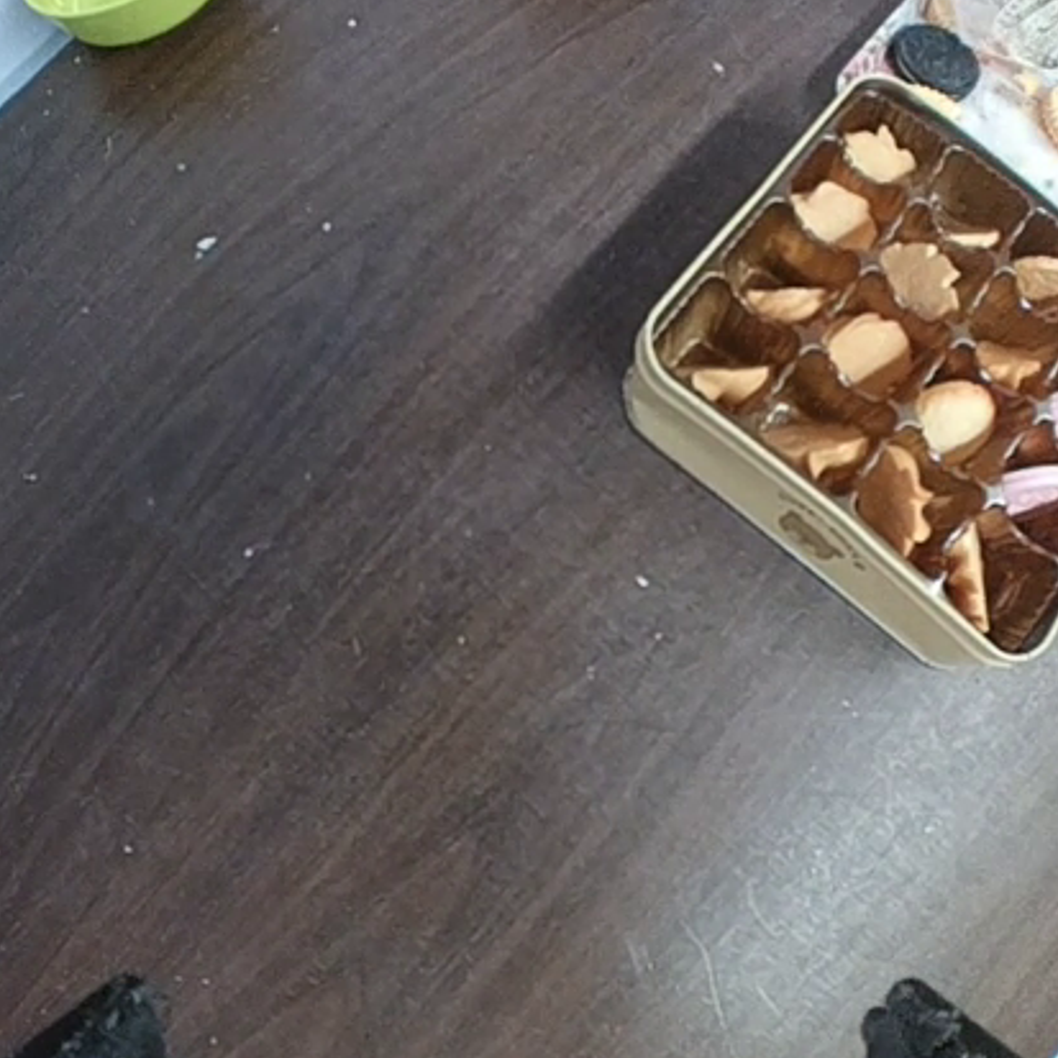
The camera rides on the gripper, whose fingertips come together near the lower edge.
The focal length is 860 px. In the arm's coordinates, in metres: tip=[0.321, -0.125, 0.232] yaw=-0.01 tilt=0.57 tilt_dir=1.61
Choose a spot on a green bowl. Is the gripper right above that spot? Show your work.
Green bowl: at (152, 3)
Where the gripper would land: (534, 821)
Offset right in the picture ≈ -0.179 m
Offset up in the picture ≈ 0.360 m
Picture right, in the arm's axes = (cos(yaw), sin(yaw)) = (cos(-0.01), sin(-0.01)) = (1.000, -0.010)
Picture up, in the arm's axes = (-sin(yaw), cos(yaw)) = (0.010, 1.000)
Move = offset right · picture right + offset up · picture up = -0.179 · (1.000, -0.010) + 0.360 · (0.010, 1.000) = (-0.175, 0.362) m
New position = tip + move = (0.321, -0.125) + (-0.175, 0.362) = (0.146, 0.237) m
Length of the move = √((-0.175)² + 0.362²) = 0.402 m
Lined up (within 0.02 m)? 0.402 ≥ 0.02, so no
